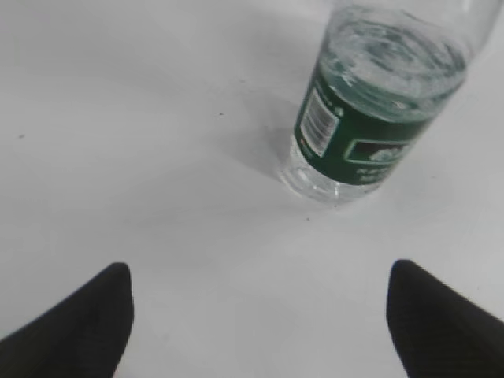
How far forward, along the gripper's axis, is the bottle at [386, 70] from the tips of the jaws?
About 7 centimeters.

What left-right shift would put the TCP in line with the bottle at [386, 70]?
5 centimeters to the right.

